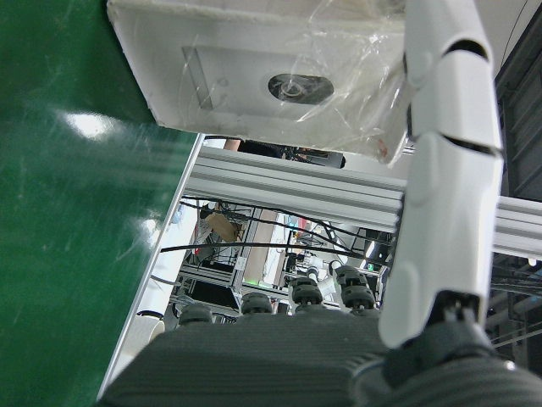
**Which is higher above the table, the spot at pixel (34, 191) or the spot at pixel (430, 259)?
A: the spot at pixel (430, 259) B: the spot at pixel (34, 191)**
A

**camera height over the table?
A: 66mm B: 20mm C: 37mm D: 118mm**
D

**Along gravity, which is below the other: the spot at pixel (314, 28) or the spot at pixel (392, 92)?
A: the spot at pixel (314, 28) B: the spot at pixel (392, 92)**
A

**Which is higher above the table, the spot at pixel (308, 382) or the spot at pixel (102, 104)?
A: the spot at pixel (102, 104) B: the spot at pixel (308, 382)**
B

